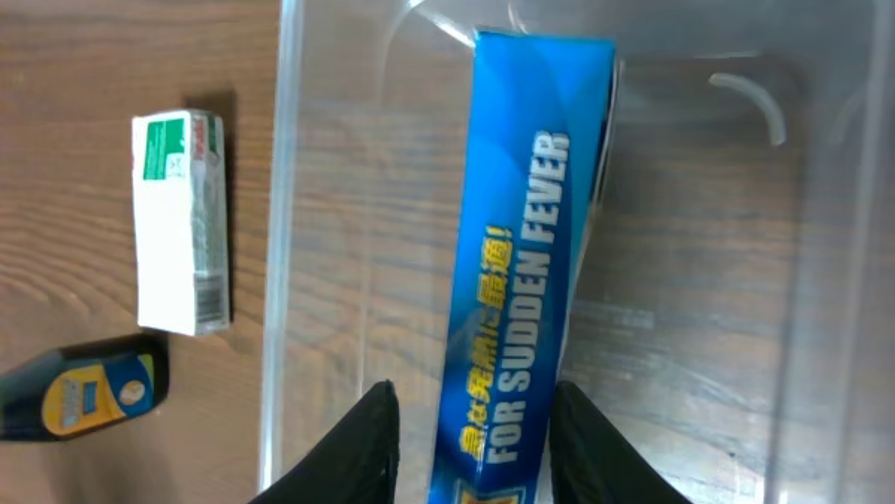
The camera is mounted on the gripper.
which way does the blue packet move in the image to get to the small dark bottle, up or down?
down

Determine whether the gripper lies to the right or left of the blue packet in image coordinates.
left

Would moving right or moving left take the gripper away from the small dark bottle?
right

